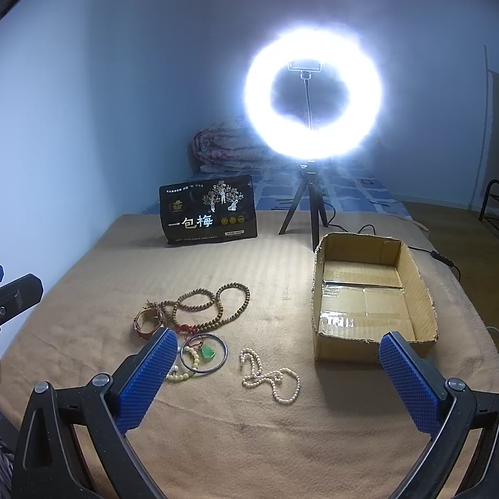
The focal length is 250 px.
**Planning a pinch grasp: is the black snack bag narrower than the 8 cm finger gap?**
No.

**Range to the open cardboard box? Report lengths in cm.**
40.3

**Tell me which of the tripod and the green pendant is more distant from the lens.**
tripod

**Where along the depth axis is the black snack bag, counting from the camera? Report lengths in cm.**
57.4

